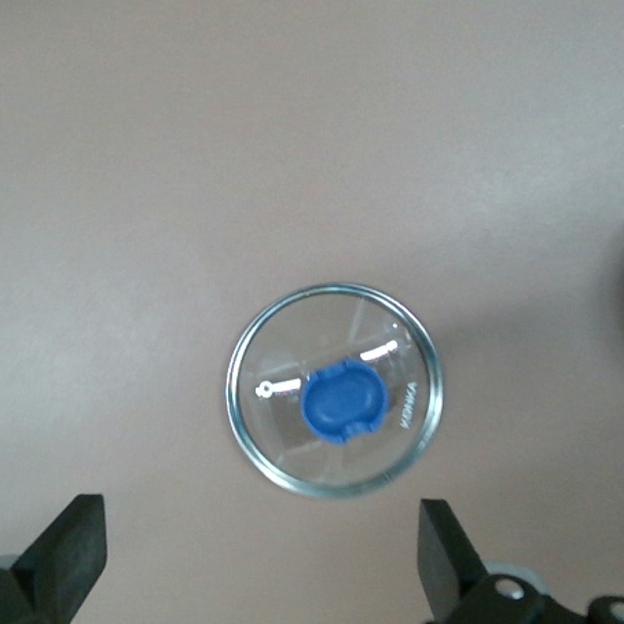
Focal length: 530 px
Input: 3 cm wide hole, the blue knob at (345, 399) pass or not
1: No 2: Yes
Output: 1
